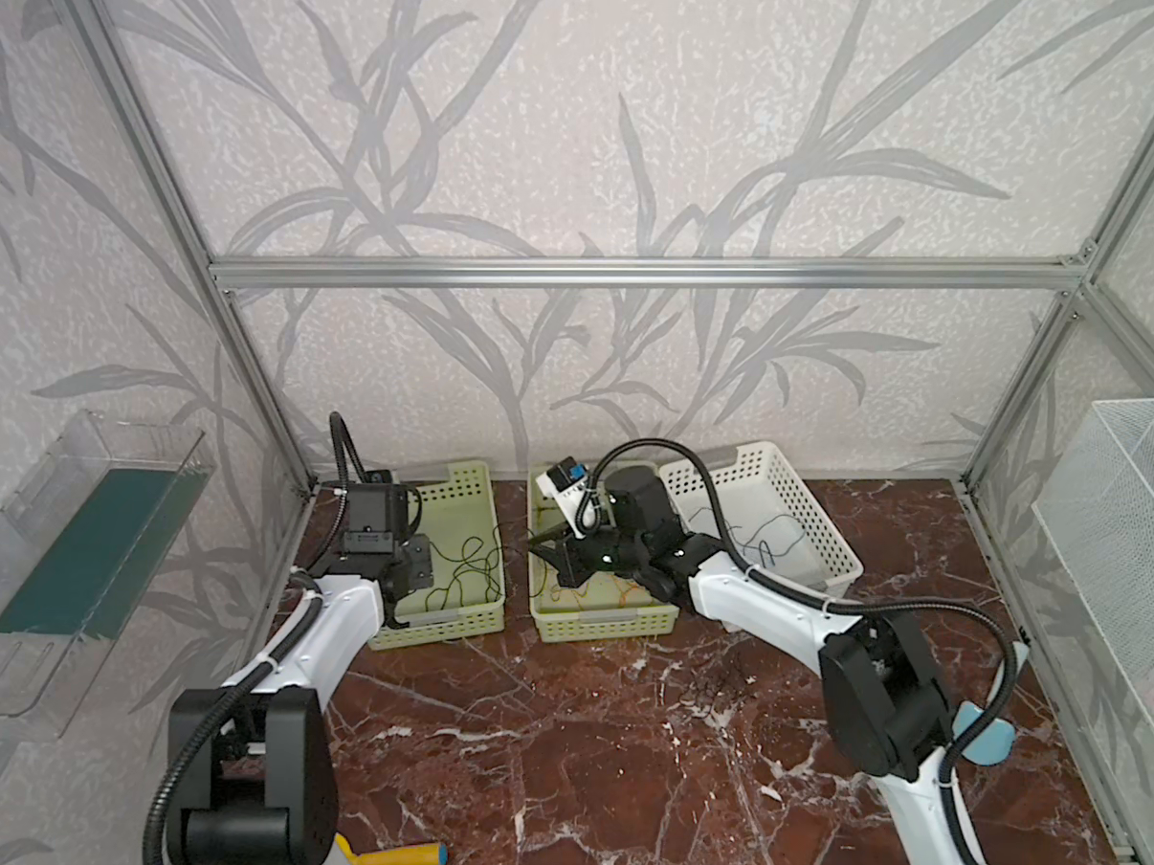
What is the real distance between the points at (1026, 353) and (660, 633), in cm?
71.3
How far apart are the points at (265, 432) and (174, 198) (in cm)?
37.6
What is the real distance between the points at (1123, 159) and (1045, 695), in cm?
70.0
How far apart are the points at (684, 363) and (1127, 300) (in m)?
0.593
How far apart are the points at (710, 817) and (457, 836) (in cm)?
30.8
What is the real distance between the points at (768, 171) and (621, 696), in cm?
70.9
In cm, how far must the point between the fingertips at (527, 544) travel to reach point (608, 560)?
14.2
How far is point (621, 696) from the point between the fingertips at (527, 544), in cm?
24.7
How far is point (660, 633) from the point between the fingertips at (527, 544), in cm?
24.7
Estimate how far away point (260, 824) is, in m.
0.465
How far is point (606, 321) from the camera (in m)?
1.049
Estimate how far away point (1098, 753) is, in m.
0.963
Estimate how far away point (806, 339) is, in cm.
108.0
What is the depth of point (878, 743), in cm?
56.7
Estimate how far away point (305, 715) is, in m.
0.468
